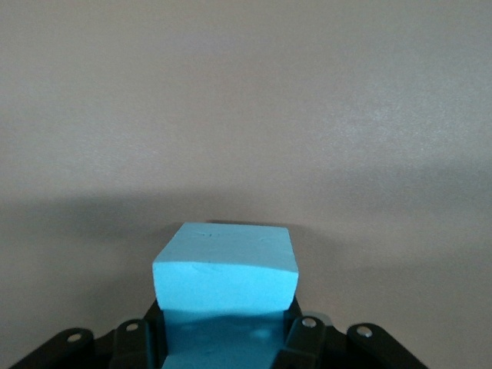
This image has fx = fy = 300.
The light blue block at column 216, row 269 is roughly 5.9 cm across.
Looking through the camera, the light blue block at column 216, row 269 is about 12.2 cm away.
